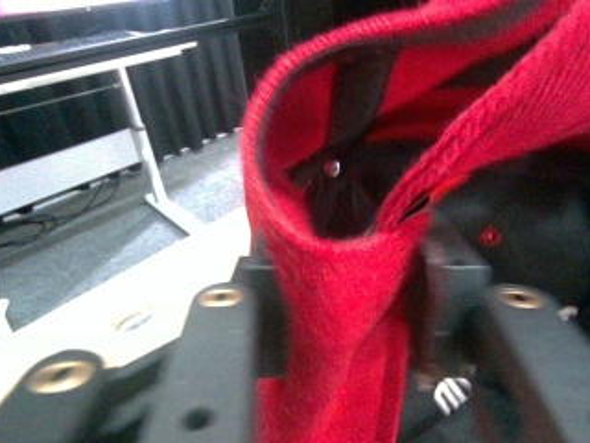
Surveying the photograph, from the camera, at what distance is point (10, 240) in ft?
5.888

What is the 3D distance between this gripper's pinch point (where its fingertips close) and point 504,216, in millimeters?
66

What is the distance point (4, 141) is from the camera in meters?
1.684

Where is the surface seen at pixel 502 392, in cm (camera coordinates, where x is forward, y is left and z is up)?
(6.7, -3.6, -2.9)

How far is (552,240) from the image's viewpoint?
14.4 cm

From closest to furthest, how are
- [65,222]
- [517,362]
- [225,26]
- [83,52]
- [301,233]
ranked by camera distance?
[517,362] < [301,233] < [83,52] < [225,26] < [65,222]

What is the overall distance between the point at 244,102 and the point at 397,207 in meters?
2.627

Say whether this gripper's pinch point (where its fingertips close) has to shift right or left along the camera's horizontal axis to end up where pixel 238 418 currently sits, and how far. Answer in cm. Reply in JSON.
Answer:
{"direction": "left", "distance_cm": 2.1}

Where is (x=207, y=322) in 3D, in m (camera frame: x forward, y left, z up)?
(0.072, 0.016, -0.018)

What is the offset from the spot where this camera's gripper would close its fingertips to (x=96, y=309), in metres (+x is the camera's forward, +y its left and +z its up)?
(0.372, 0.250, -0.097)

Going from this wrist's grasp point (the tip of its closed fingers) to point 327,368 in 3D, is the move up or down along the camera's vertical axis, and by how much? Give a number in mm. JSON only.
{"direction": "down", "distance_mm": 26}

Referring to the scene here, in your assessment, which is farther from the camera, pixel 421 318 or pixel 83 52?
pixel 83 52

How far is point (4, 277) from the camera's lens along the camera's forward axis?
5.174 ft

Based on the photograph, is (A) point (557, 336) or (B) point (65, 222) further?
(B) point (65, 222)

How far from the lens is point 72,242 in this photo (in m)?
1.744

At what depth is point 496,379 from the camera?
0.222 ft

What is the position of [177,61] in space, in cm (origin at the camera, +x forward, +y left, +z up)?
(219.9, 63.5, 86.8)

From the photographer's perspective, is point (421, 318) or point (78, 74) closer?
point (421, 318)

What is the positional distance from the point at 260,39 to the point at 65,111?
104.9 centimetres

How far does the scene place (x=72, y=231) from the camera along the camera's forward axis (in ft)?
5.972

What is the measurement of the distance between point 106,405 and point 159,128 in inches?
94.89

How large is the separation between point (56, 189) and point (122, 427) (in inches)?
70.63

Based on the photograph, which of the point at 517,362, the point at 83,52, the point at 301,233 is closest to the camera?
the point at 517,362

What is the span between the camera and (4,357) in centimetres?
43.8

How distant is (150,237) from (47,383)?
1765mm

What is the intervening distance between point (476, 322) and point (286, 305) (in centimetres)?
3.9

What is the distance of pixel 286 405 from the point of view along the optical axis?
10.1cm
